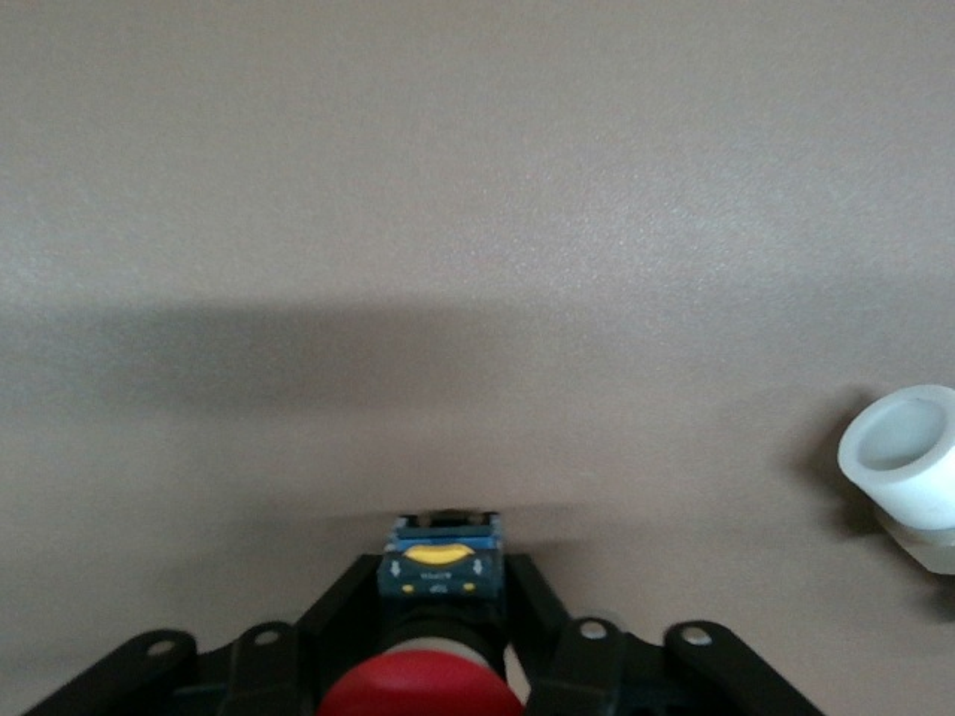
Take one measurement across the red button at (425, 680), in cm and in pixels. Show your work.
True span ~ 2.9 cm
Opposite edges: (337, 680), (505, 680)
Apparent span = 505 - 337 = 168 px
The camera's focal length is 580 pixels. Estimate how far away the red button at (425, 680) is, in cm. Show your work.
Distance = focal length * true span / apparent span = 580 * 2.9 / 168 = 10.0 cm
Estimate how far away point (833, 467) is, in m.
0.18
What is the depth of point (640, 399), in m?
0.17
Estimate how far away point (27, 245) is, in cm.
15.6
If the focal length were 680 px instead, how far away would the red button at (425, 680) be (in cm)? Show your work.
Distance = focal length * true span / apparent span = 680 * 2.9 / 168 = 11.7 cm
